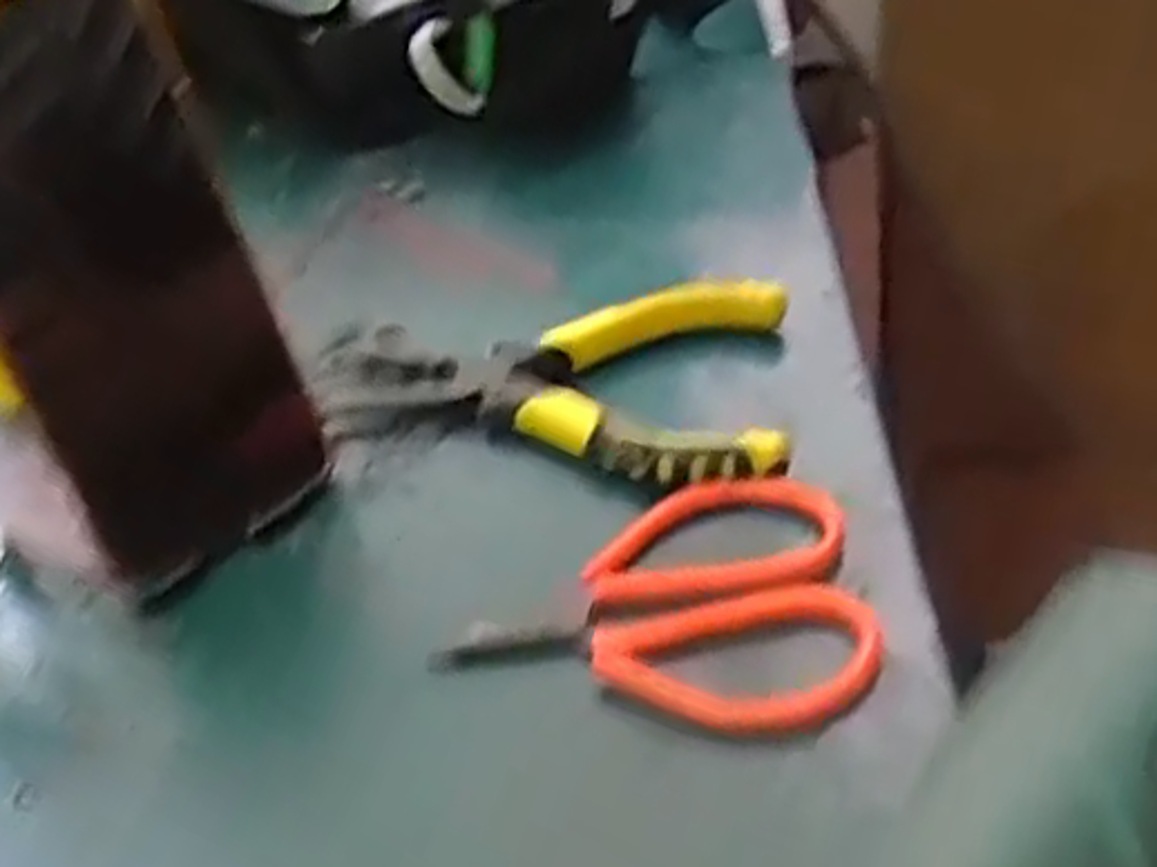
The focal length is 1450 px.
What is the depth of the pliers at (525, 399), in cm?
46.3
